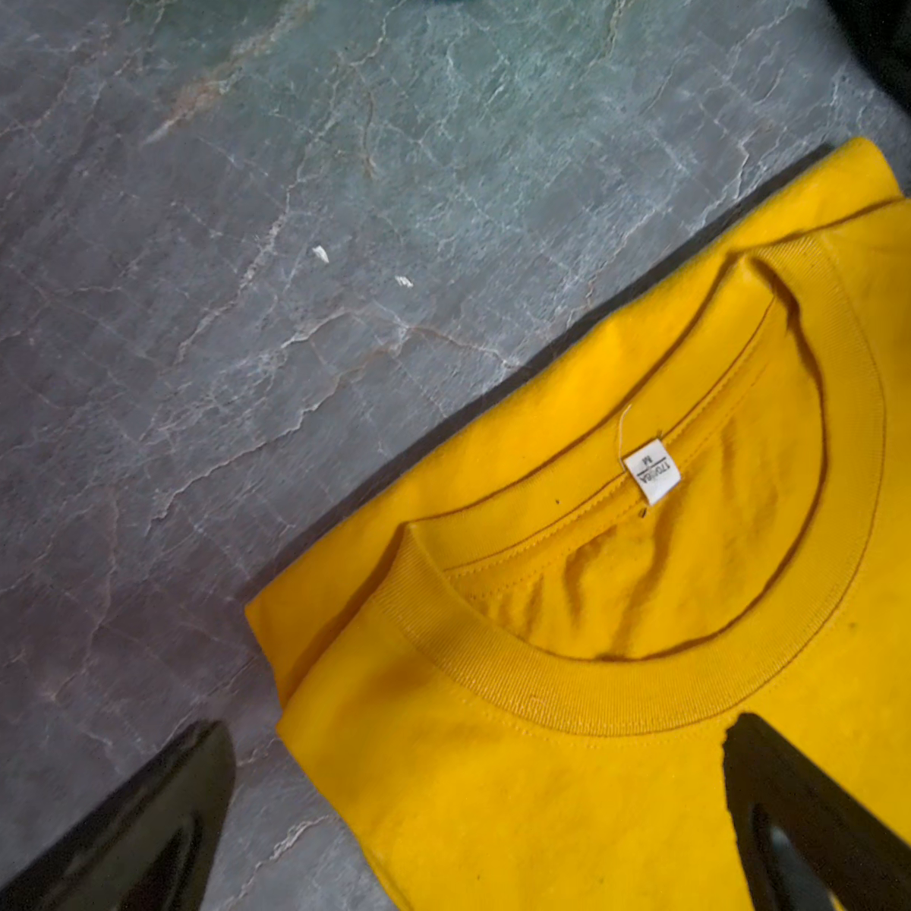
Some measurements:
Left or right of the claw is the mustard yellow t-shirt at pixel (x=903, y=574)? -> Right.
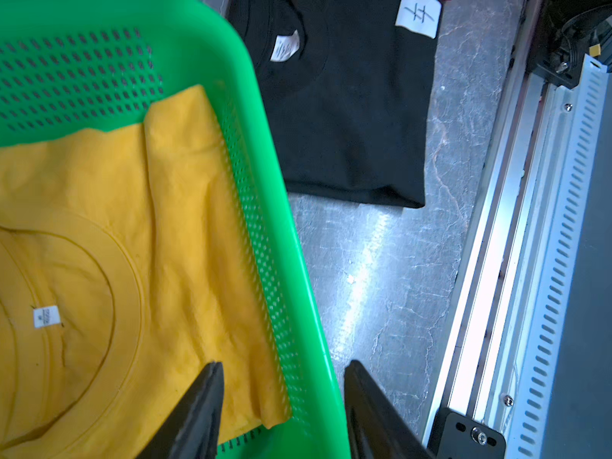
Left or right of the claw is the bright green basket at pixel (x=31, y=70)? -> Left.
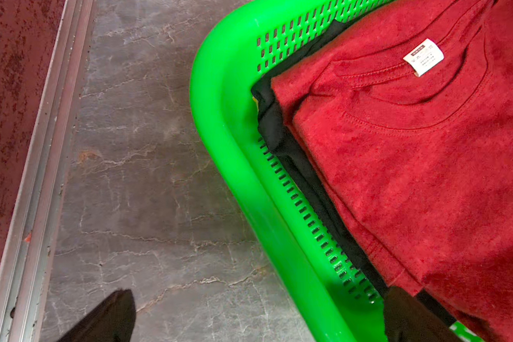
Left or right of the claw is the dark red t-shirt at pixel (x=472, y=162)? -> Right.
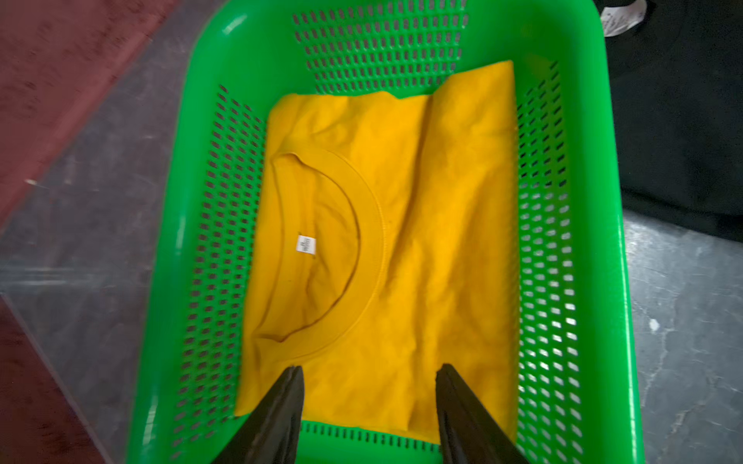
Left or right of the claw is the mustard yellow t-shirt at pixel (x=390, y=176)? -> Right.
